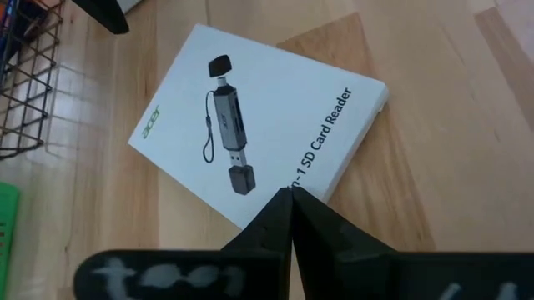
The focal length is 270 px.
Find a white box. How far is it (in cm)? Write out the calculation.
Location: (310, 104)
Opposite edges: (208, 203), (295, 54)
Span in the image = sqrt((295 - 208)**2 + (203 - 54)**2) = 173 px
Physical span ~ 8.3 cm
Depth = focal length * physical span / span in the image = 270 * 8.3 / 173 = 13.0 cm
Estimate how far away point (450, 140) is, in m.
0.110
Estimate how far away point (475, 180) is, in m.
0.103
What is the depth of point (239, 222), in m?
0.118
